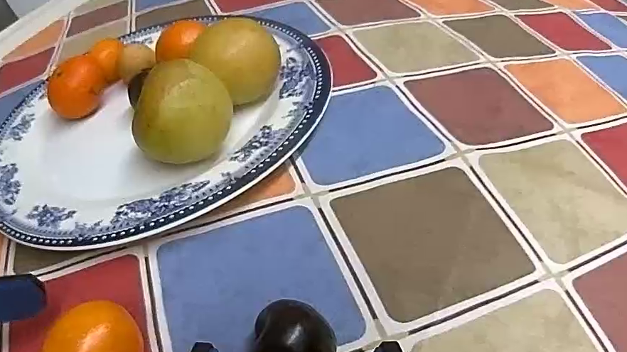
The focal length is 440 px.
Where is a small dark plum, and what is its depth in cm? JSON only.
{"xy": [294, 341], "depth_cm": 12.4}
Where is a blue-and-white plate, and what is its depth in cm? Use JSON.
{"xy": [61, 184], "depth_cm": 20.8}
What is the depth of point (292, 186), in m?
0.20
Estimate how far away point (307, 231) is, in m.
0.18
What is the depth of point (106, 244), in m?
0.17
